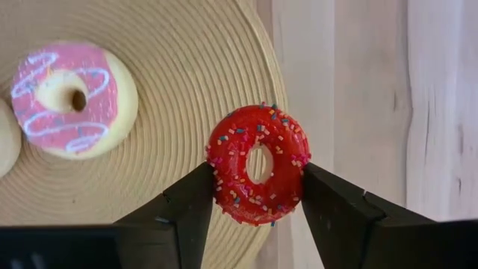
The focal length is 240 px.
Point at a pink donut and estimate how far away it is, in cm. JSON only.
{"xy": [65, 73], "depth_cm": 15.8}
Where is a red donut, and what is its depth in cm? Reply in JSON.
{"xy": [258, 126], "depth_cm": 9.9}
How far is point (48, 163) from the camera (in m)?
0.19
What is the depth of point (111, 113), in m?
0.16
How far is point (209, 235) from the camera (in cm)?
19.3
